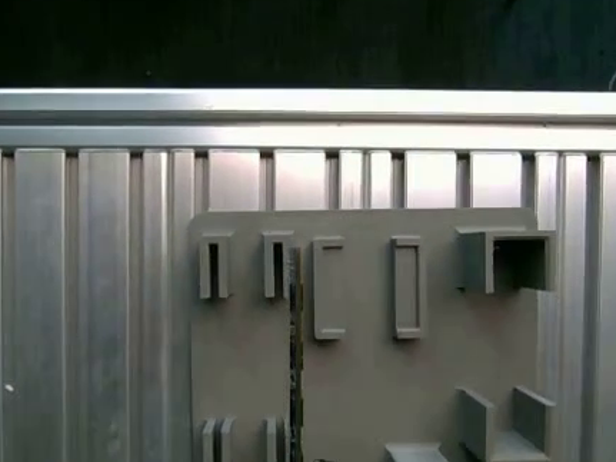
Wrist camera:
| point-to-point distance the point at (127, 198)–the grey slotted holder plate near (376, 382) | 0.186 m |
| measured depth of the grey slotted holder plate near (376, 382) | 0.338 m |
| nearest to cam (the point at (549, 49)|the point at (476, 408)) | the point at (476, 408) |
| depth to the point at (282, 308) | 0.335 m |
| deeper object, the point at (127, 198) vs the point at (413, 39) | the point at (413, 39) |
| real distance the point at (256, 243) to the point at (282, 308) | 0.041 m |
